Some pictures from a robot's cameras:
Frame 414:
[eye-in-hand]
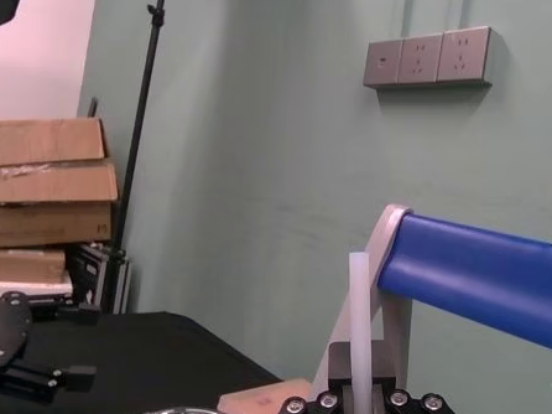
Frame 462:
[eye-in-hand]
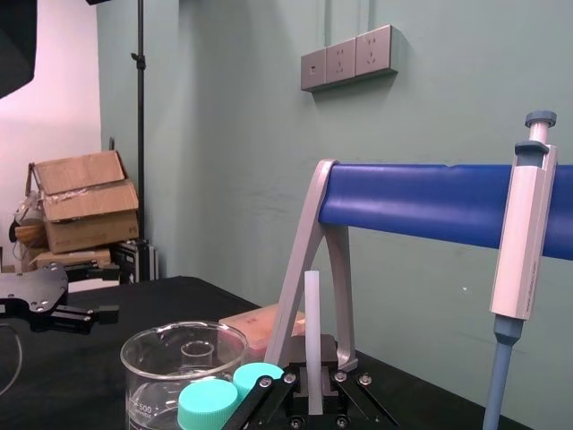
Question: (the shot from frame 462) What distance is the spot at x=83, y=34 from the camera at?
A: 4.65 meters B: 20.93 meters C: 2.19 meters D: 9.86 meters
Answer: C: 2.19 meters

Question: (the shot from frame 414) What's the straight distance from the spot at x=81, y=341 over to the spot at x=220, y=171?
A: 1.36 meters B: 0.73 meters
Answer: B: 0.73 meters

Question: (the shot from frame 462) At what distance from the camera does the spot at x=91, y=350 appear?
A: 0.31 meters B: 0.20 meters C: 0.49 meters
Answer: C: 0.49 meters

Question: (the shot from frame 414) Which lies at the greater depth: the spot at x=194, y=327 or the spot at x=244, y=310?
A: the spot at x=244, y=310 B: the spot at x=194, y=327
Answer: A: the spot at x=244, y=310

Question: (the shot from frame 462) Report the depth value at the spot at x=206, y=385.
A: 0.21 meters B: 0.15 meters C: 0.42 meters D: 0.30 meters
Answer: A: 0.21 meters

